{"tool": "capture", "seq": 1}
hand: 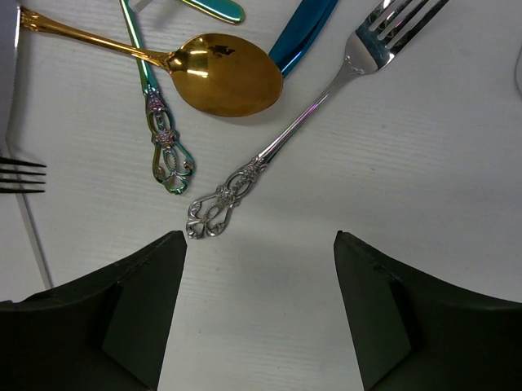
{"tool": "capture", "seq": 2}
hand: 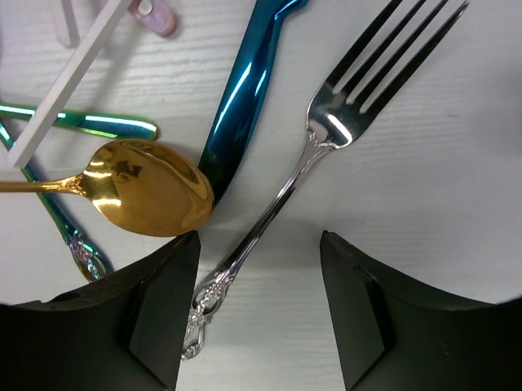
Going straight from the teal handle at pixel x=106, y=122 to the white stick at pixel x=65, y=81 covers 2.4 cm.
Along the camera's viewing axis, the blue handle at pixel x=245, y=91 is 13.2 cm out.
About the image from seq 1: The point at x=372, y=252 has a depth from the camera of 11.1 cm.
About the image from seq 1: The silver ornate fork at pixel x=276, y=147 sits 19.2 cm from the camera.
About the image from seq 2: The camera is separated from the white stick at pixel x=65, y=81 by 13.7 cm.
